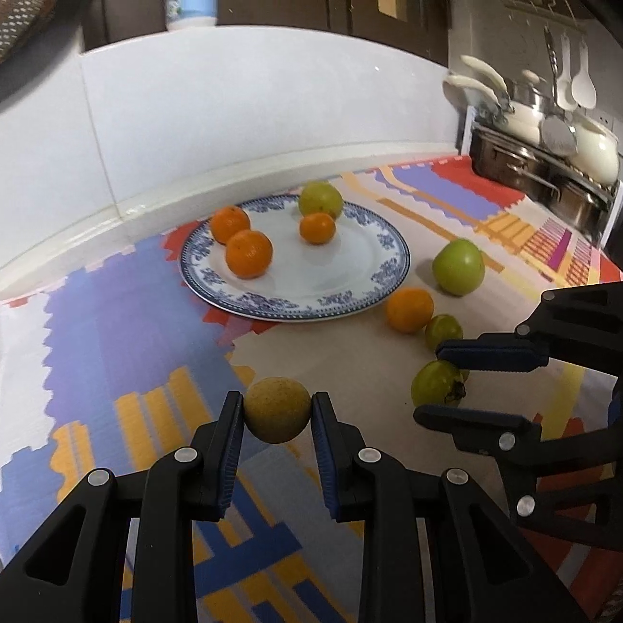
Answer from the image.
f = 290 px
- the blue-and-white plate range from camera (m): 0.246
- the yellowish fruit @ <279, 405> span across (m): 0.027
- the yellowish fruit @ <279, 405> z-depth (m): 0.111
